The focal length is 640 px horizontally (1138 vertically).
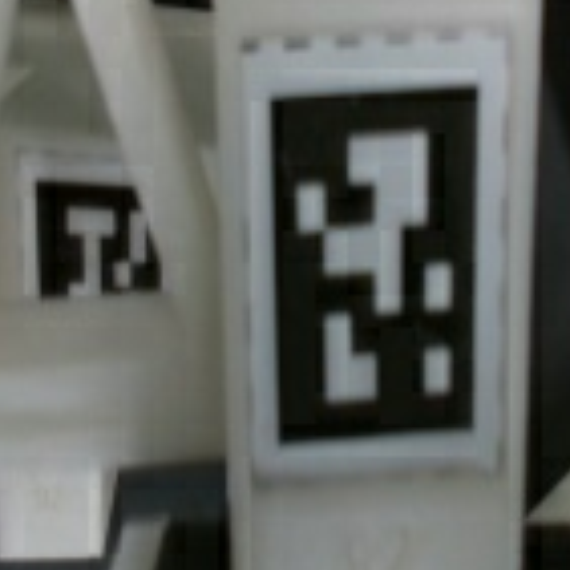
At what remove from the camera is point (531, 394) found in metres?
0.213

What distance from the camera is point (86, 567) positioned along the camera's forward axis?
0.228 m

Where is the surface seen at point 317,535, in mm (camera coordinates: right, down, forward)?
(4, 16, 74)

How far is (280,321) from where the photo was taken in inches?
2.75

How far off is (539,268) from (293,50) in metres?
0.164

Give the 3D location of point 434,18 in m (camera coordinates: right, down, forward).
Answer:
(0.015, -0.015, 0.064)

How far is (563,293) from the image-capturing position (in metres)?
0.208

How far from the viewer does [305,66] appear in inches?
2.57

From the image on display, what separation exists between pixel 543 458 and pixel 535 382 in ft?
0.057

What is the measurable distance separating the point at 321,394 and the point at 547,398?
16.8 cm

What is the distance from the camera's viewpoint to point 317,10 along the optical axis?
6.5cm

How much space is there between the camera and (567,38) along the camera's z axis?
0.633ft

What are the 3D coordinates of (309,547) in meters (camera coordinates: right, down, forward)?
(0.003, 0.017, 0.074)

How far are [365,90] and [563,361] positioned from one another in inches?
6.78

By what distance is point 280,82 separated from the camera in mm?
66

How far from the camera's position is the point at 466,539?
2.91 inches
